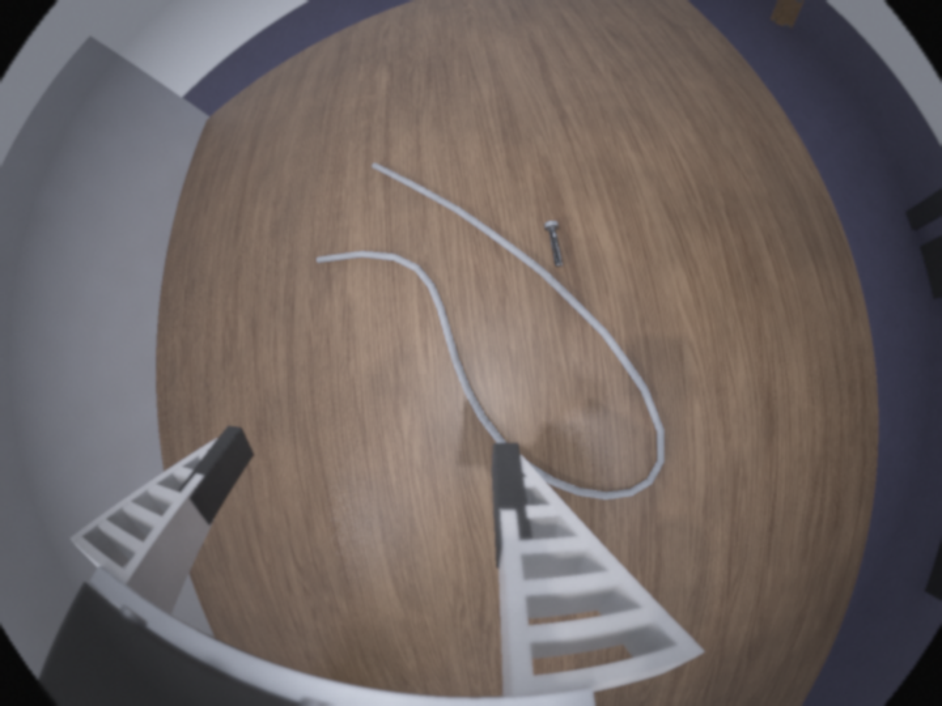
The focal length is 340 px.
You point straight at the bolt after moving 9.2 centimeters right and 3.5 centimeters up.
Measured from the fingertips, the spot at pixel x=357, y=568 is 24.6 centimeters away.
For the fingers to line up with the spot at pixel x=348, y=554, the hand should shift 8.0 centimeters left.
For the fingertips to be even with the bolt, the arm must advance 17.7 centimeters.
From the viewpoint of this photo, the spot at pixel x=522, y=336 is 24.0 centimeters away.
